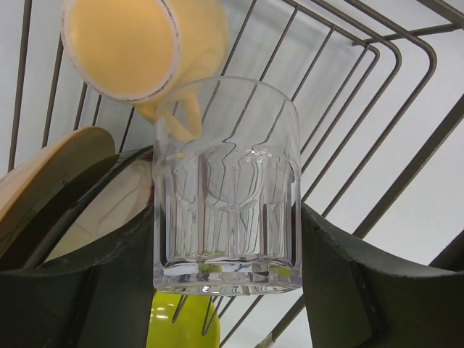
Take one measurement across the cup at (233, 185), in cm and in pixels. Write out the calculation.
Actual span ≈ 6.3 cm
Opposite edges: (154, 186), (299, 185)
Apparent span = sqrt((299 - 154)^2 + (186 - 185)^2) = 145 px
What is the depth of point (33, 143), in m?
0.278
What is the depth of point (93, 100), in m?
0.253
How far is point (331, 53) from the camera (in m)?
0.228
